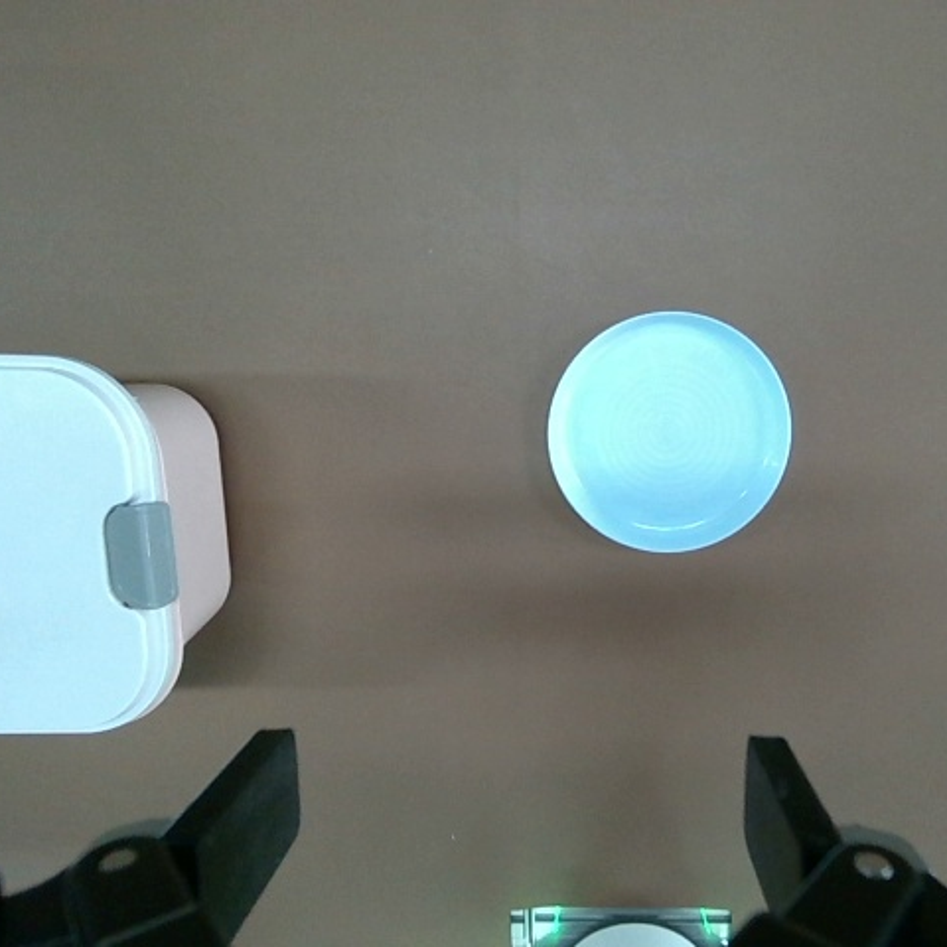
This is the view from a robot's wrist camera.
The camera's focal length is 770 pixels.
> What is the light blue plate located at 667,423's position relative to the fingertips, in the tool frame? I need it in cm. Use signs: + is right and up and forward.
[8.3, 5.1, 43.5]
